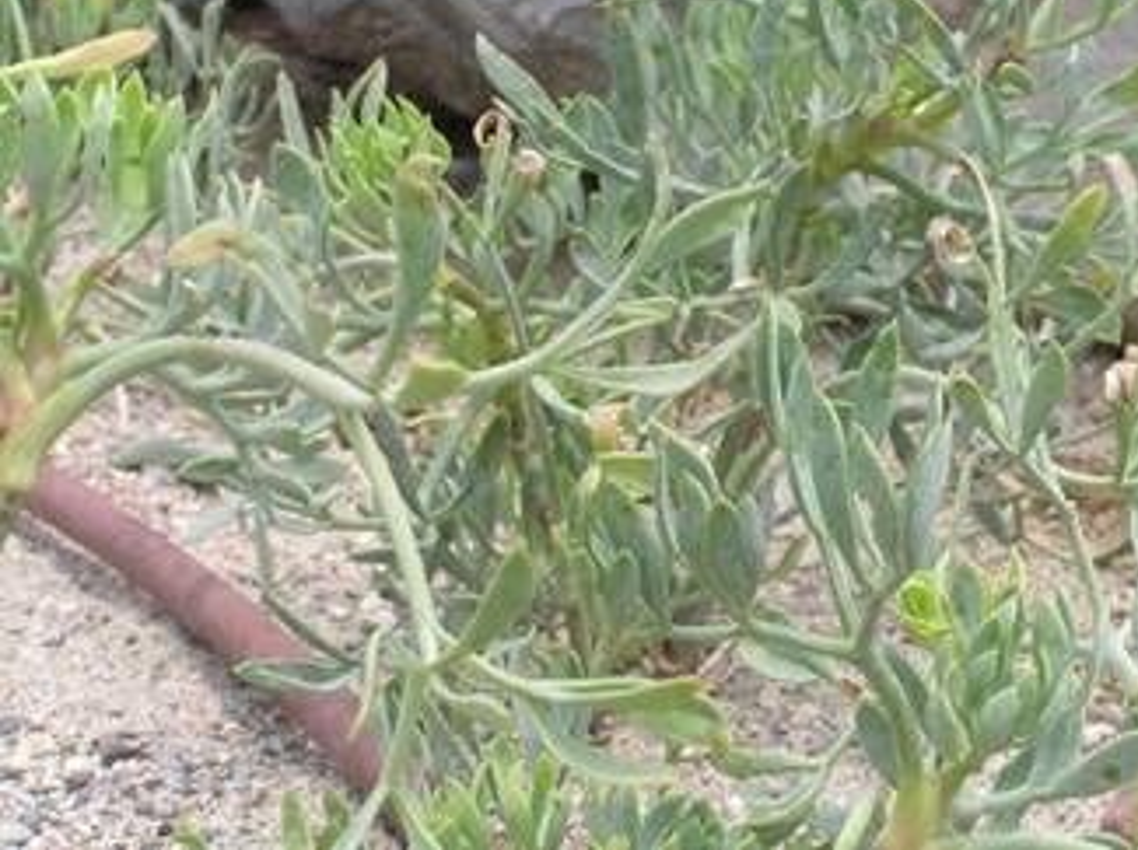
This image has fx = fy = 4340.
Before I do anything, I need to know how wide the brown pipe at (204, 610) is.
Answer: 16 mm.
